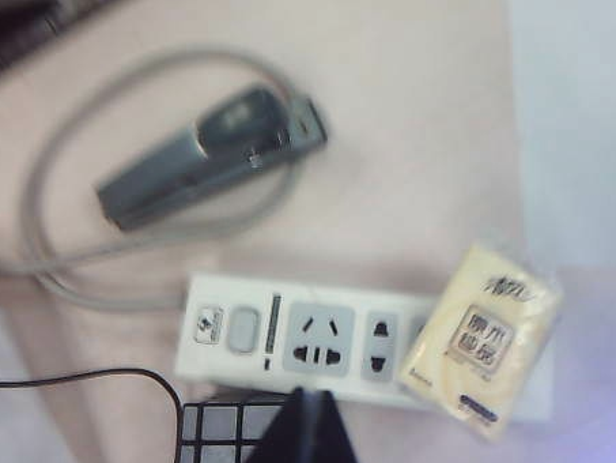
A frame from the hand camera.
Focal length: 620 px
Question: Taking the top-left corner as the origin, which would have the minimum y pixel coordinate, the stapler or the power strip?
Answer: the stapler

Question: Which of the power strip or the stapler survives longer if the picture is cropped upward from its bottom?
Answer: the stapler

